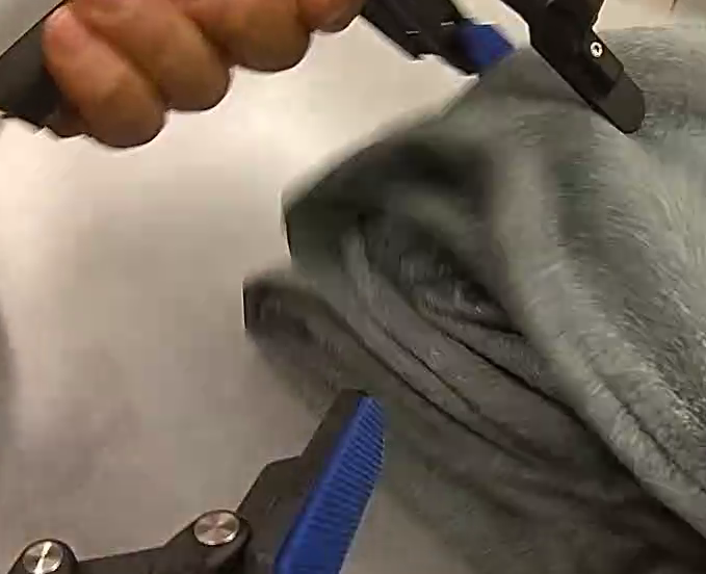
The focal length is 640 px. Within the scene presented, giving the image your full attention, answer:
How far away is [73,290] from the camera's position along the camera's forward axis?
0.919 ft

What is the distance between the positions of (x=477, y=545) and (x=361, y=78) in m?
0.36

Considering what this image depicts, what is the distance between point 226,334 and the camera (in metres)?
0.26

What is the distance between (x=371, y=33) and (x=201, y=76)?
41.7 cm

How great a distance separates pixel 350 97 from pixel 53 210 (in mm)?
212

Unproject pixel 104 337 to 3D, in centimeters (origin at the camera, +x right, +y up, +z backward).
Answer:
(-10.7, -2.2, -25.7)

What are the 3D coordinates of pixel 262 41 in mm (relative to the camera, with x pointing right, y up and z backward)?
(-25, 59, -151)

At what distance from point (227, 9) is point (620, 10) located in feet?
1.95

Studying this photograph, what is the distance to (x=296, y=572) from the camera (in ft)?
0.26

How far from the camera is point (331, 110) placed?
1.349 ft

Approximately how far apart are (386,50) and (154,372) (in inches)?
13.92

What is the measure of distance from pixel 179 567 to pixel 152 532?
127mm

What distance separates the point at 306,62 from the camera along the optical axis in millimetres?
481

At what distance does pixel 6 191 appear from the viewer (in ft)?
1.16

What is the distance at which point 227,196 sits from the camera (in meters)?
0.34

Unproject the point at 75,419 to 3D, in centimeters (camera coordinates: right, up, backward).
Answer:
(-10.8, -5.0, -22.4)

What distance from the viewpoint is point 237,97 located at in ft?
1.43

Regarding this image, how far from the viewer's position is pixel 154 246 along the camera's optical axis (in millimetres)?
304
